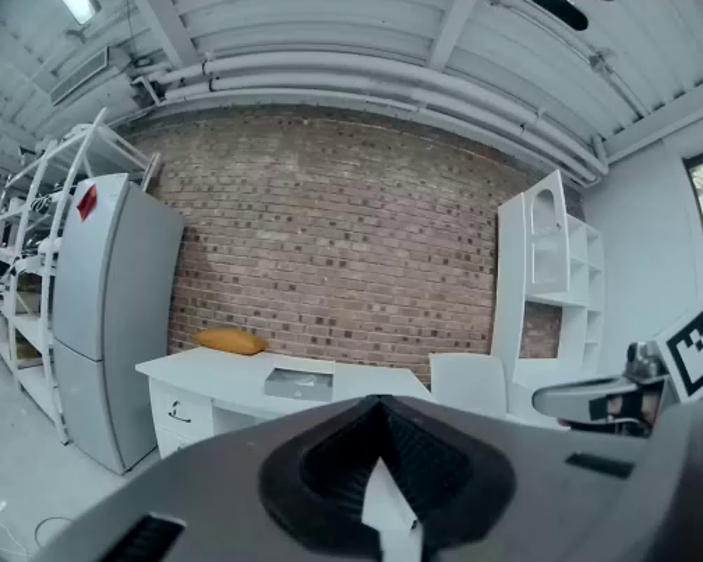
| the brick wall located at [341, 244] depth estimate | 128.1 centimeters. |
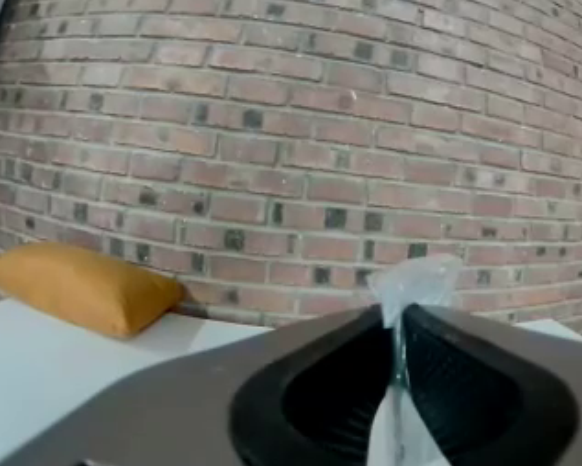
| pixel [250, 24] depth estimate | 48.7 centimeters. |
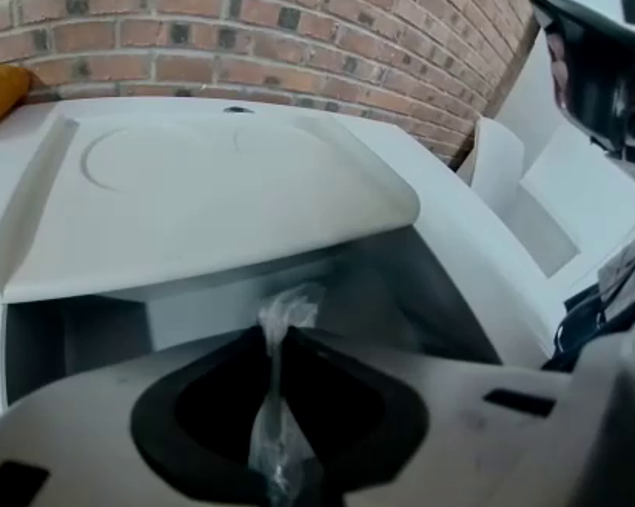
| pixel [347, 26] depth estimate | 35.9 centimeters. |
